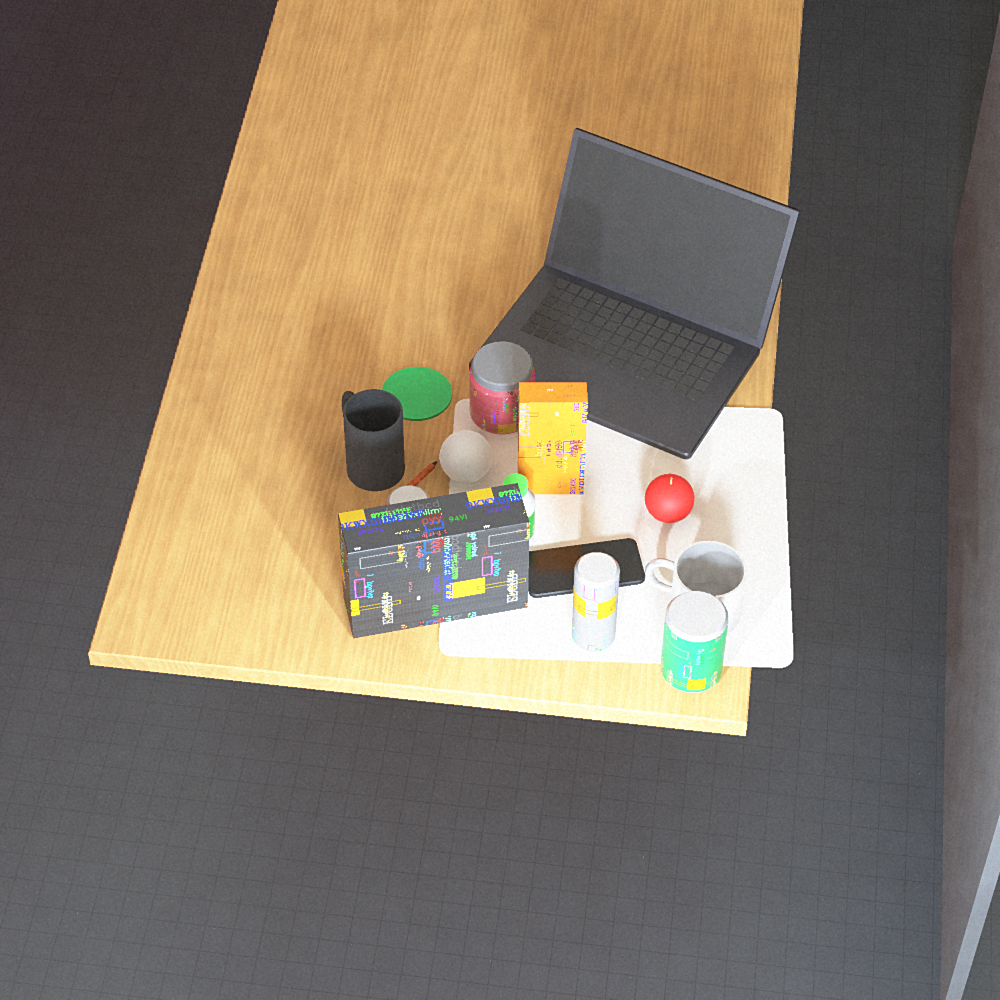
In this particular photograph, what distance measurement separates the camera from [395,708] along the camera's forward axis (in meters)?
3.708

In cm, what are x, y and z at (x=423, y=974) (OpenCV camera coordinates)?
(-10.5, 65.2, 342.3)

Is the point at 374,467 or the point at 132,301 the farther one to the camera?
the point at 132,301

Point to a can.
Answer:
(595,601)

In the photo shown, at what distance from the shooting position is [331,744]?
3.666 metres

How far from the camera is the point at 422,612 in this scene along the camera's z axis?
2998mm

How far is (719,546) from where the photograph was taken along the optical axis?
3.003m

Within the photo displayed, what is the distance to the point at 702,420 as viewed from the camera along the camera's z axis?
10.566 feet

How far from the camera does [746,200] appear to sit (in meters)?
3.233

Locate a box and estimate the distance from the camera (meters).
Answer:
(552, 436), 3.068 meters

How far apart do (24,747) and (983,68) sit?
87.12 inches

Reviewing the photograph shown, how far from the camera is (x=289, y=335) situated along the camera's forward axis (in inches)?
131.24

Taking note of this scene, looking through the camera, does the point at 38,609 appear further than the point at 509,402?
Yes

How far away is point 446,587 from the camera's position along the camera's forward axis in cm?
297.1

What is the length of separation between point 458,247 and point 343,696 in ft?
2.368

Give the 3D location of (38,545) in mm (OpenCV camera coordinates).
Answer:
(-723, 71, 3903)

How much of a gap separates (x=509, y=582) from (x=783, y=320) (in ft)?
4.529

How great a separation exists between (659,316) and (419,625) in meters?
0.600

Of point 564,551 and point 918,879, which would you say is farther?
point 918,879
